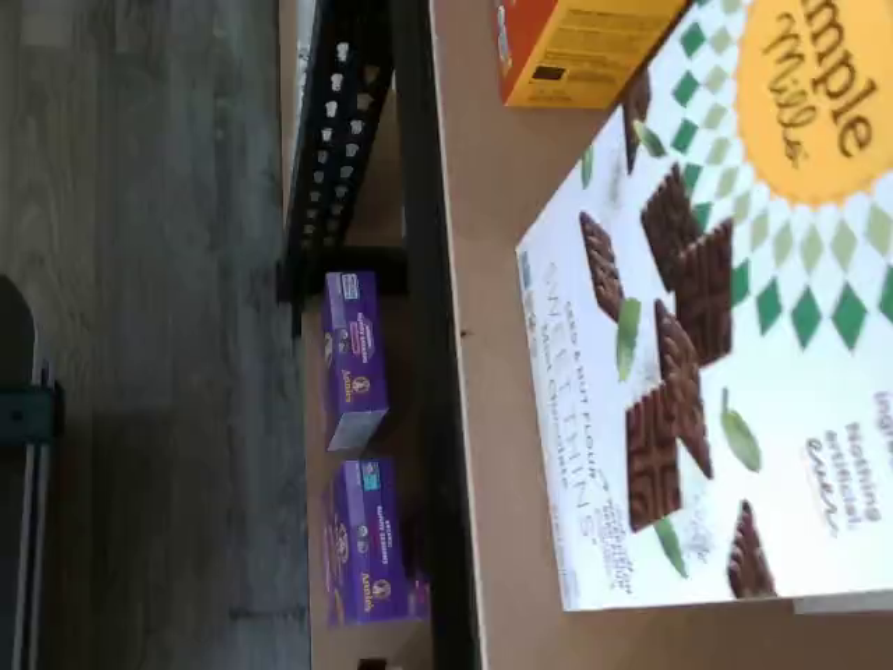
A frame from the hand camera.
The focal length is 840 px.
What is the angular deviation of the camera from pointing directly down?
around 23°
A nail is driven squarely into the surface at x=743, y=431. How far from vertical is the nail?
around 89°
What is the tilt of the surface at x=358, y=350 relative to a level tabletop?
around 5°
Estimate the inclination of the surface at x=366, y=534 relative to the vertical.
around 89°
